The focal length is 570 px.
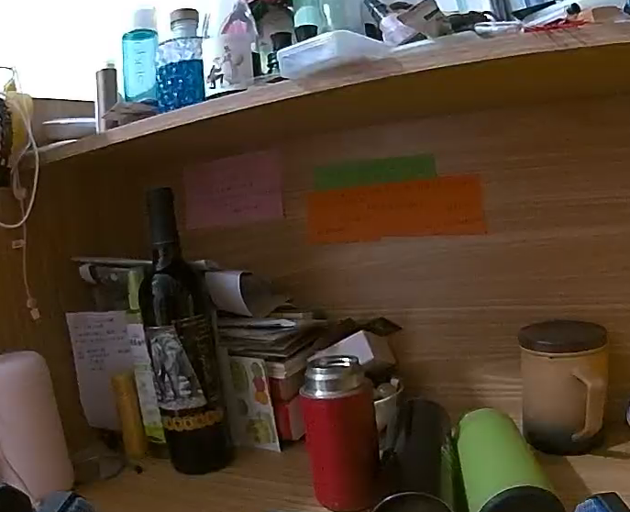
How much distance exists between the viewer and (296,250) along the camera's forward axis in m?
0.699

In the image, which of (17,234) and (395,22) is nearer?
(395,22)

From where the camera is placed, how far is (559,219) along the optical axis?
1.816 ft

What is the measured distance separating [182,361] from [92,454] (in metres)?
0.215

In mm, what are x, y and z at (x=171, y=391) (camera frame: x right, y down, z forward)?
(-146, 134, 550)

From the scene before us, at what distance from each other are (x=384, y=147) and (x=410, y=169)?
39 mm

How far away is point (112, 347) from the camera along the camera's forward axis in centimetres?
63.0

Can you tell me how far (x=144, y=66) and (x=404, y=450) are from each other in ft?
1.674

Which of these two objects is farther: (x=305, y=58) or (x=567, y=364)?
(x=567, y=364)

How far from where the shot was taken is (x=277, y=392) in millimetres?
599

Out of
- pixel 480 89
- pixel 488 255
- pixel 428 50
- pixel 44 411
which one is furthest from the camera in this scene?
pixel 488 255

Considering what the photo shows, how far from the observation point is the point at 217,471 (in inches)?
22.28

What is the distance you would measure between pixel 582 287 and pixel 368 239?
248 mm

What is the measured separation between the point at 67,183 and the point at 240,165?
22.4 cm

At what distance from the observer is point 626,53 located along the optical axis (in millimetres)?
342

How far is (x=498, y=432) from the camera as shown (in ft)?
1.416

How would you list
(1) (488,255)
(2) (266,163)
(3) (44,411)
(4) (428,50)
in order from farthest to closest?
1. (2) (266,163)
2. (1) (488,255)
3. (3) (44,411)
4. (4) (428,50)

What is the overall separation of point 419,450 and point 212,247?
16.97 inches

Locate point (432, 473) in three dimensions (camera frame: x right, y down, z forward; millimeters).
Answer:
(87, 159, 390)

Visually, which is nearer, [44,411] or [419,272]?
[44,411]

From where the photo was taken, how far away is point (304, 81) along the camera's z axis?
0.421 m

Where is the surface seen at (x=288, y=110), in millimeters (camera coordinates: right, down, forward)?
(-23, -128, 484)

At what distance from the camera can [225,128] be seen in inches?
21.08
